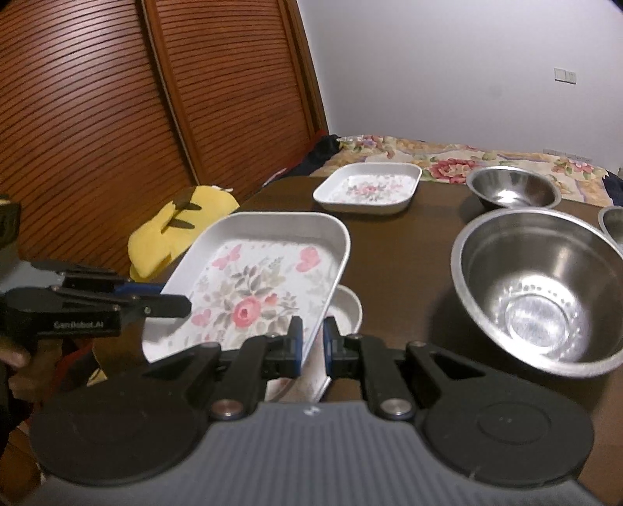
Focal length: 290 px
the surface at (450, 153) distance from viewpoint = 1.21 m.
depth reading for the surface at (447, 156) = 1.19 m.
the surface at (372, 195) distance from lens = 0.42 m.
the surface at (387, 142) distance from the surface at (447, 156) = 0.34 m.
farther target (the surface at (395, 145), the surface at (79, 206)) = The surface at (395, 145).
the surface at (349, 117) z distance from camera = 2.23 m.
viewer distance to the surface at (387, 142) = 1.39 m.
